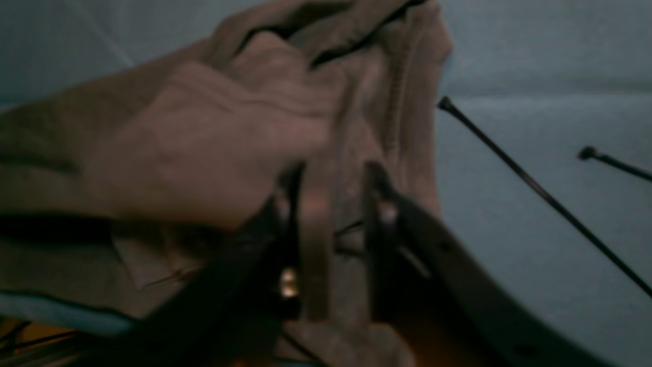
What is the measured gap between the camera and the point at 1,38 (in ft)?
1.076

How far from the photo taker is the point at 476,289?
6.6 centimetres

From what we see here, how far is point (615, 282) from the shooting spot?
18.0 cm

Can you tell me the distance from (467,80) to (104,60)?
0.257 metres

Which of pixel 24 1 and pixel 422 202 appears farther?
pixel 24 1

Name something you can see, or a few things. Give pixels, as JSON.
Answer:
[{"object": "shirt", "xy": [212, 118]}]

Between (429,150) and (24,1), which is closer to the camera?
(429,150)

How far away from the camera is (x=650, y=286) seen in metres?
0.175

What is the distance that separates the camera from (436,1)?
208 mm

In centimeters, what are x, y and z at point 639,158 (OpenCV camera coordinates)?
(15.8, -1.3, 18.3)

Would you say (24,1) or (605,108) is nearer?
(605,108)

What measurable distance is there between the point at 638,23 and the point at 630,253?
4.62 inches

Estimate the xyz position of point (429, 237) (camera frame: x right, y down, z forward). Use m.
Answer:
(0.023, 0.012, 0.081)

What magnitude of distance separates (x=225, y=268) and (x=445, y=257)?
44 millimetres

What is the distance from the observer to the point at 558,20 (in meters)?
0.200

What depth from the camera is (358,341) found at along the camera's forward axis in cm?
17.6

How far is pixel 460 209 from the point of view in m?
0.203

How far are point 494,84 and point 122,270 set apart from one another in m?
0.246
